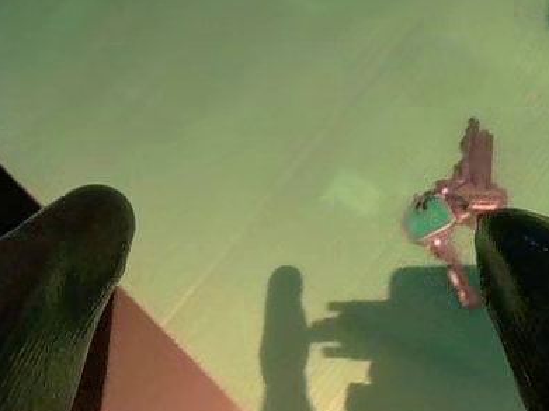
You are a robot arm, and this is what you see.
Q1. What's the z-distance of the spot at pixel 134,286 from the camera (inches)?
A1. Roughly 10.3 in from the viewpoint.

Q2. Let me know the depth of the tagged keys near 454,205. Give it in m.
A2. 0.225 m or so.

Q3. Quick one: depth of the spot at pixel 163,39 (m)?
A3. It's roughly 0.335 m from the lens.

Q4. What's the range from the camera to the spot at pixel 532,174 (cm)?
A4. Around 22.3 cm.

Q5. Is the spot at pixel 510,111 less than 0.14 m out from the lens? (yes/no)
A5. No.

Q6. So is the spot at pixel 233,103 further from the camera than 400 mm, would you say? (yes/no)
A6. No.

